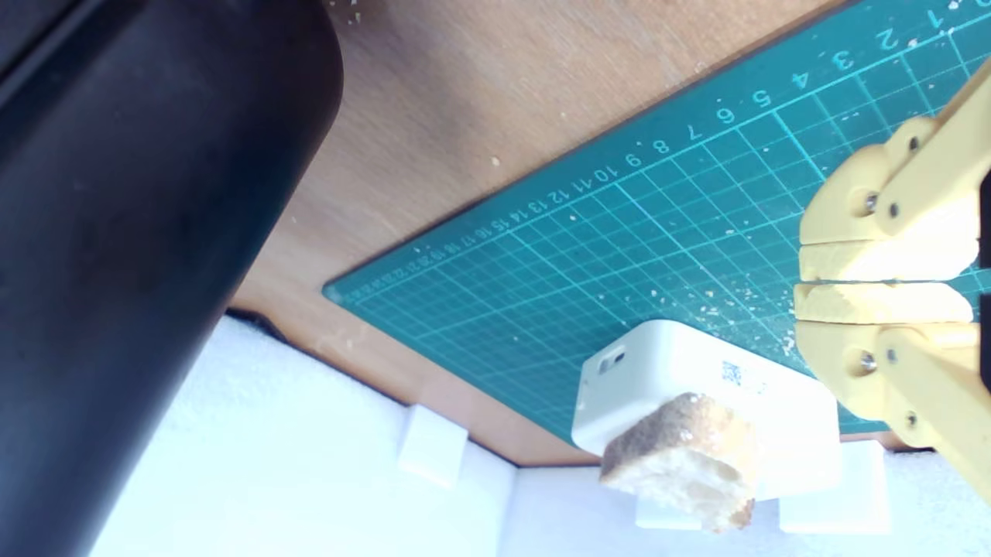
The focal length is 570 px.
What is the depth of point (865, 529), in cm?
40.4
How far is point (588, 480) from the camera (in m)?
0.61
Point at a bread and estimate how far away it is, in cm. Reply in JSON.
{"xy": [679, 461], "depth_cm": 31.6}
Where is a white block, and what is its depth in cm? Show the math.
Location: (435, 438)
Opposite edges: (425, 477), (440, 415)
Size in pixels = √((440 − 425)² + (477 − 415)²) = 64 px
True size ≈ 6.5 cm
Depth = focal length × true size ÷ size in pixels = 570 × 6.5 ÷ 64 = 57.9 cm
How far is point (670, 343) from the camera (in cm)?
34.7
